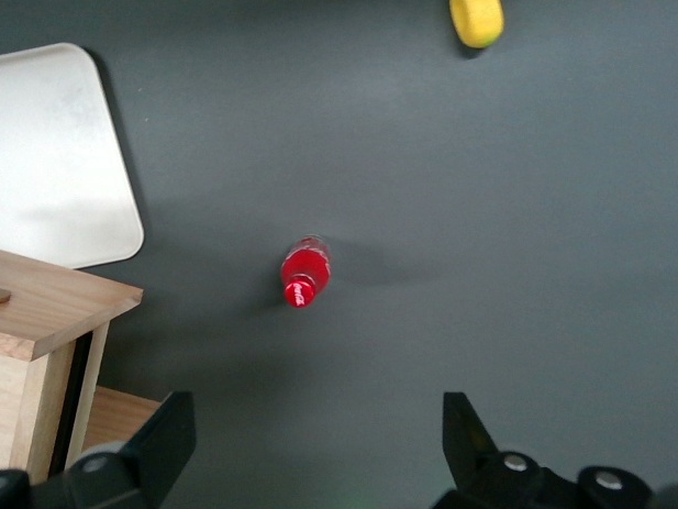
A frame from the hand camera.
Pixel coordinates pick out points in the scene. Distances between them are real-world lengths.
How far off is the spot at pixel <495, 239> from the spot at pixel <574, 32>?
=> 267 mm
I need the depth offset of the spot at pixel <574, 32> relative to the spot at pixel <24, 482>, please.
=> 414 mm
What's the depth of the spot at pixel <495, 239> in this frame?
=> 561 mm
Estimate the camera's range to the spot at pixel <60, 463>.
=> 344 mm
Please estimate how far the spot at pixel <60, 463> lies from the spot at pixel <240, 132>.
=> 387 mm
